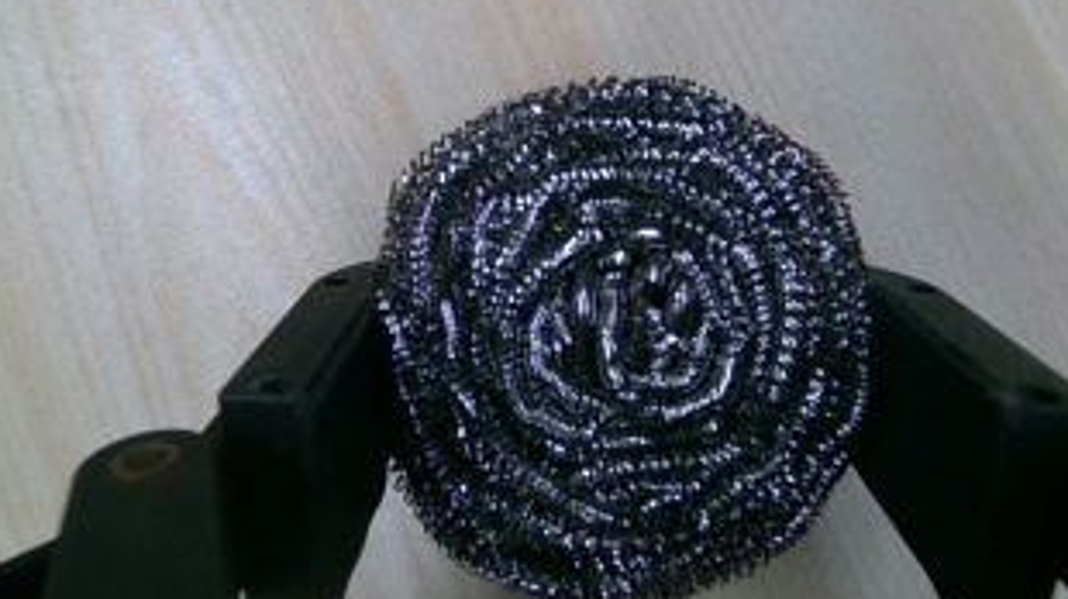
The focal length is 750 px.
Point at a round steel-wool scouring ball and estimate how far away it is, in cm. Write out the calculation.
Location: (621, 277)
Edges: (391, 340), (866, 340)
Apparent size = 866 - 391 = 475 px
Actual size ≈ 5.1 cm
Depth = focal length · actual size / apparent size = 750 · 5.1 / 475 = 8.1 cm
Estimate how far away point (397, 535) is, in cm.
11.4
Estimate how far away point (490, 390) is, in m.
0.079
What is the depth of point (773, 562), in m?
0.113
